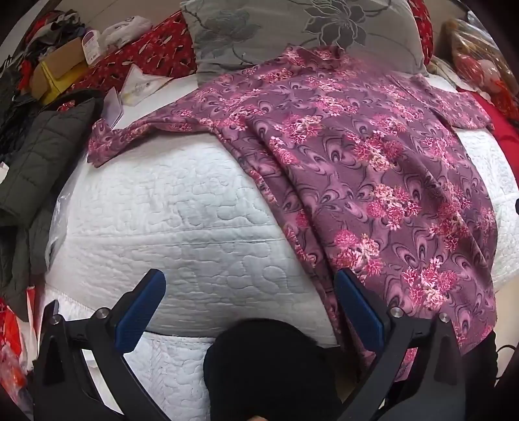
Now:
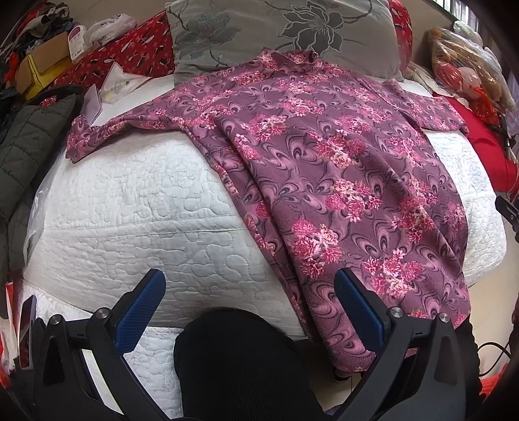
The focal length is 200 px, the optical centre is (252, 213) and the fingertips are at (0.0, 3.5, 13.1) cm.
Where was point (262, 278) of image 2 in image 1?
[300, 290]
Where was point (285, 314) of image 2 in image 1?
[321, 324]
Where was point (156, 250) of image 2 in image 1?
[188, 261]
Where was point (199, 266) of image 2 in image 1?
[234, 277]
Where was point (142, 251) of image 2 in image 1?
[172, 261]
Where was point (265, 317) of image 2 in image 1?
[300, 327]
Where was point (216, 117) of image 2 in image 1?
[247, 118]
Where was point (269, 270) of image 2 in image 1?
[308, 282]
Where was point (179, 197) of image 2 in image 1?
[212, 205]
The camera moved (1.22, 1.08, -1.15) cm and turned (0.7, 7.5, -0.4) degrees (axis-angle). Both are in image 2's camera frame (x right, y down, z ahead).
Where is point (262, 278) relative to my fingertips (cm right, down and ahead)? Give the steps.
Match in image 1: (300, 290)
Lens distortion: too large to triangulate
Depth by eye ≈ 18.9 cm
Right of the camera ≈ 1.0 cm
Down from the camera ≈ 6.4 cm
From the fingertips = (right, down, depth) − fingertips = (1.0, 6.4, 18.9) − (0.0, 3.5, 13.1) = (1.0, 2.9, 5.8) cm
Between the fingers? no
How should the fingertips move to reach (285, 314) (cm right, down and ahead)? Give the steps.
Match in image 1: (321, 324)
Lens distortion: too large to triangulate
Depth by eye ≈ 18.5 cm
Right of the camera ≈ 3.4 cm
Down from the camera ≈ 10.4 cm
From the fingertips = (right, down, depth) − fingertips = (3.4, 10.4, 18.5) − (0.0, 3.5, 13.1) = (3.4, 6.9, 5.4) cm
Between the fingers? no
